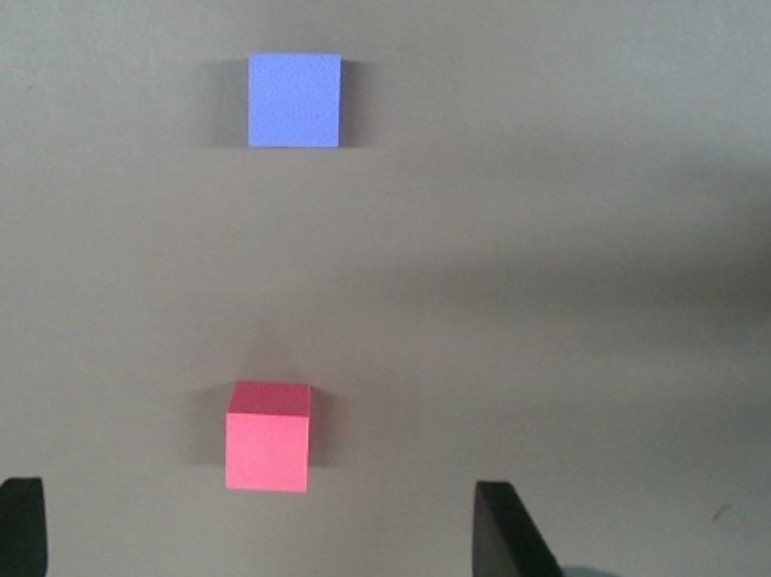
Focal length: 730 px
Prompt: Cropping away the lower part of the picture bit by bit, which of the pinkish-red cube located at [267, 423] or the purple-blue cube located at [292, 85] is the last to remain?
Response: the purple-blue cube

Prompt: If the robot must leave behind whichever item appears nearer the bottom of the photo, which of the purple-blue cube located at [292, 85] or the pinkish-red cube located at [267, 423] does it take?
Response: the purple-blue cube

